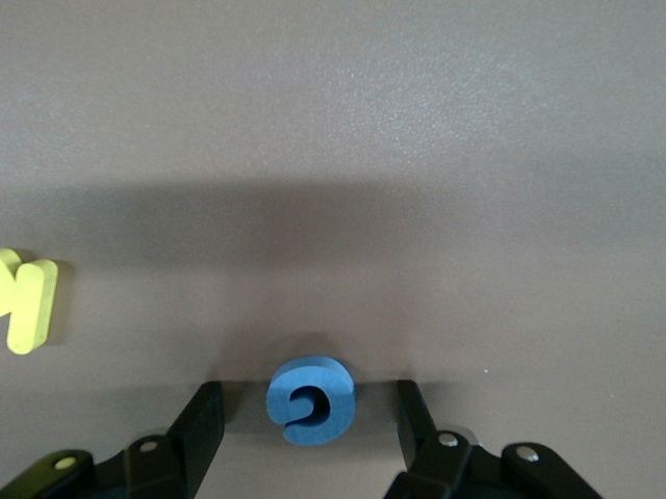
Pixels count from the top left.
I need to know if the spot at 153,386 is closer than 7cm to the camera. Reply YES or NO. NO
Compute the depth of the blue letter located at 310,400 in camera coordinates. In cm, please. 14.3
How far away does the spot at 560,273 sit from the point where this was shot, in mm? 139
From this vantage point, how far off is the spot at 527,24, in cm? 12.3
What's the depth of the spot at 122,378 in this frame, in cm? 14.7
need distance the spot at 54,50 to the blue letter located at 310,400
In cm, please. 14.2
